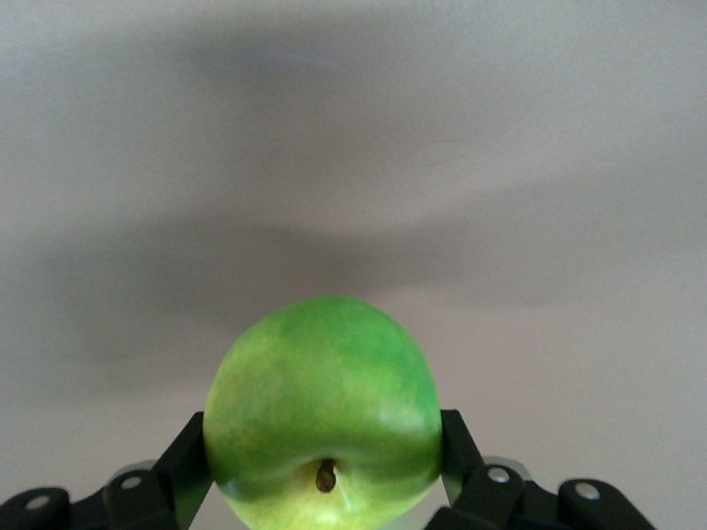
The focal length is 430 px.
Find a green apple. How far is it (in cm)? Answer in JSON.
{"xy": [323, 422], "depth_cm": 11.7}
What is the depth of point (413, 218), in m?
0.241
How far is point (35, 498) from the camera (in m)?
0.098
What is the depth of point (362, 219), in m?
0.242
